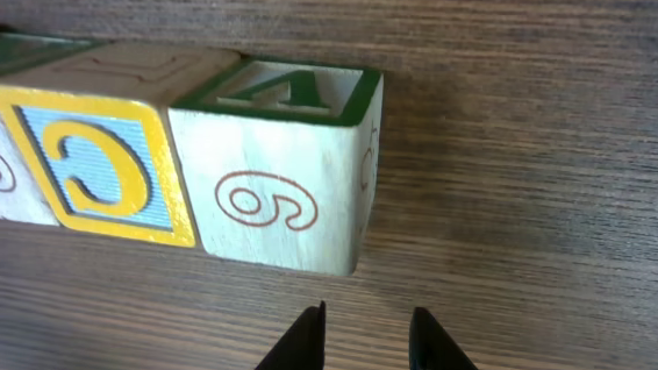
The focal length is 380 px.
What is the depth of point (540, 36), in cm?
6.8
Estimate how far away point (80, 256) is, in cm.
12.5
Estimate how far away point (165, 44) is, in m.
0.079
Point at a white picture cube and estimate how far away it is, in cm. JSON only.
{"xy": [276, 127], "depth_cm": 5.4}
